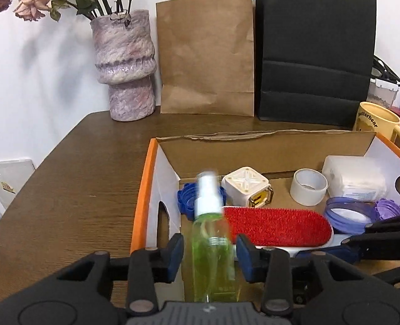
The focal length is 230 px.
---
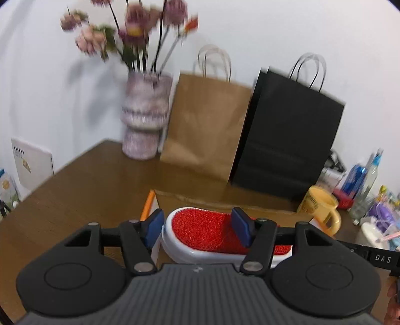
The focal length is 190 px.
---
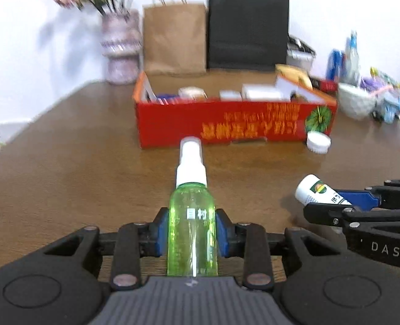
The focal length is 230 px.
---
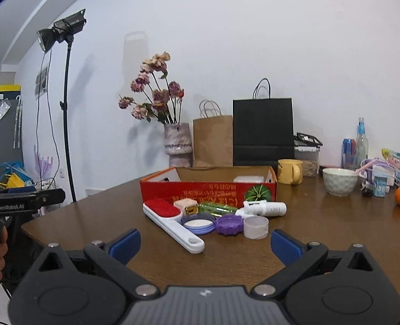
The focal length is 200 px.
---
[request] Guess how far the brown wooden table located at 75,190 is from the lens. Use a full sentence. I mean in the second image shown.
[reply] The brown wooden table located at 75,190 sits 32 centimeters from the camera.
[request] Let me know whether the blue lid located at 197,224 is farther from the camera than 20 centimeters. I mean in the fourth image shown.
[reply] Yes
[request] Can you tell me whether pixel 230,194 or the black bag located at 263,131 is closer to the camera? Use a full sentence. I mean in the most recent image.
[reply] From the camera's viewpoint, the closer of pixel 230,194 and the black bag located at 263,131 is pixel 230,194.
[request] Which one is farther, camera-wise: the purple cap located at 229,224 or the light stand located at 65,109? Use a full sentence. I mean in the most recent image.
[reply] For the purple cap located at 229,224 versus the light stand located at 65,109, the deeper object is the light stand.
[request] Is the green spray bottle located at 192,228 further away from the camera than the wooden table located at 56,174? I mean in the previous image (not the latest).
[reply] No
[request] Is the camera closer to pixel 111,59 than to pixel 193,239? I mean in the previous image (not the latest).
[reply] No
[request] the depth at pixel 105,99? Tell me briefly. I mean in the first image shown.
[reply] Pixel 105,99 has a depth from the camera of 57 centimeters.
